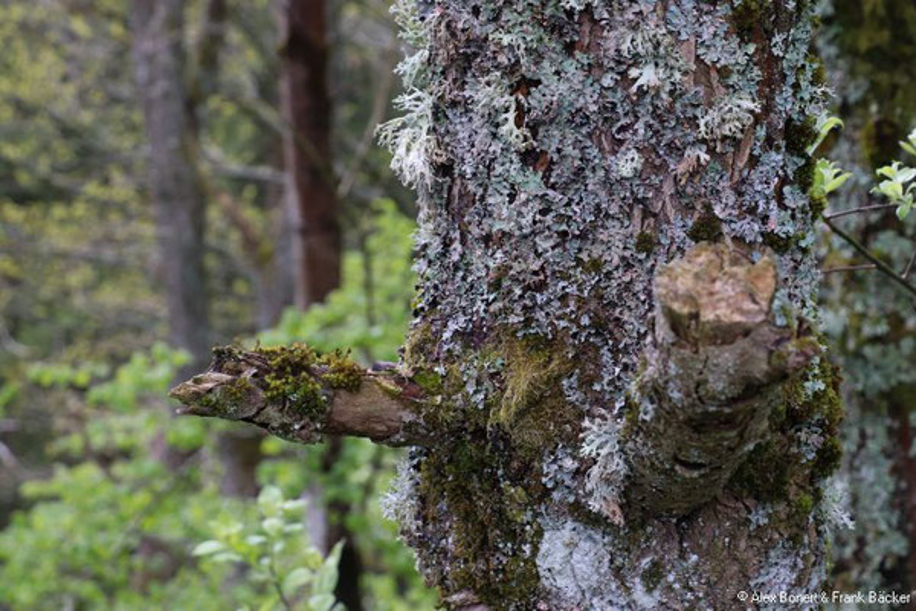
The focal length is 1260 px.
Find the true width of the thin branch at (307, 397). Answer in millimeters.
about 57 mm
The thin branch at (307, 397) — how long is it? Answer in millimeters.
about 160 mm
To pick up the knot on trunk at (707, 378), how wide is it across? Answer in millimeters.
about 77 mm
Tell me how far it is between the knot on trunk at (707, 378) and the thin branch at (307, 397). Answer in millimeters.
about 264 mm
